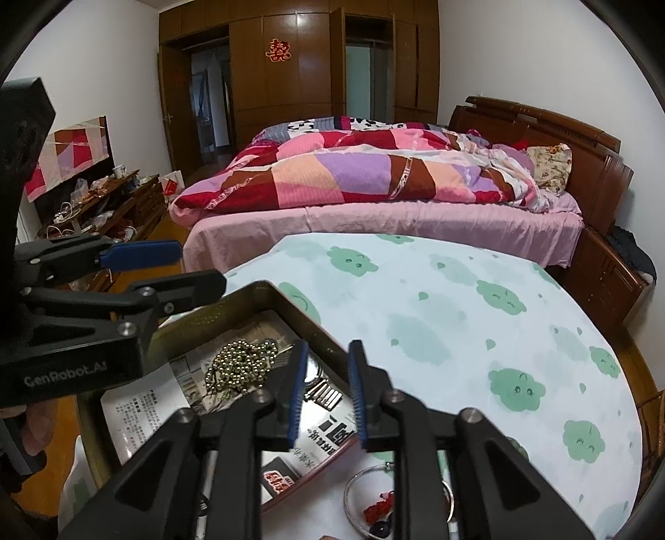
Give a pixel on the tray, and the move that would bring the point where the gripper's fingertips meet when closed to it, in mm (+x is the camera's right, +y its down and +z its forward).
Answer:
(299, 321), offset (-21, -6, 72)

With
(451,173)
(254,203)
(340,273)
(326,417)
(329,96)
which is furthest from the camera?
(329,96)

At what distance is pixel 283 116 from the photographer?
8.368 feet

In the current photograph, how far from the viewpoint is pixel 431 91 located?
7.840ft

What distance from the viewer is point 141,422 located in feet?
0.46

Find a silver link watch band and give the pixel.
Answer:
(324, 393)

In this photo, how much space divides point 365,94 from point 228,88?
238.8 centimetres

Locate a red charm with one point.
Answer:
(376,511)

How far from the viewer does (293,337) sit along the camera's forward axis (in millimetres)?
217

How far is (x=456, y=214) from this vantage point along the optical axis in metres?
0.80

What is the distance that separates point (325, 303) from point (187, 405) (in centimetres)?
16.2

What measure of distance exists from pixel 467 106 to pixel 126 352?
2.96m

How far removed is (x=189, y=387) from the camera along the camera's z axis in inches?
6.87

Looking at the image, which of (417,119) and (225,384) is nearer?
(225,384)

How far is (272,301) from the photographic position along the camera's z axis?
8.91 inches

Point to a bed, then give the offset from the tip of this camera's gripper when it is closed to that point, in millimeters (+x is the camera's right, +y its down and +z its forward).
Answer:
(374, 199), offset (163, -312, 666)

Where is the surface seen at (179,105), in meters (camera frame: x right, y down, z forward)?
(-1.919, -2.357, 2.347)

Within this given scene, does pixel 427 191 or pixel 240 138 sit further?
pixel 240 138

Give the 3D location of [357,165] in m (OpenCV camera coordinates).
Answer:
(0.110, -0.392, 0.783)

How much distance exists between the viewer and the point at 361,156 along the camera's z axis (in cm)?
81.0

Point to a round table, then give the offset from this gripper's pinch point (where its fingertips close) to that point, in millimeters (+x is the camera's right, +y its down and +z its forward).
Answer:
(457, 312), offset (138, -6, 110)

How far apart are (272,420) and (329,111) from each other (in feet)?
10.84
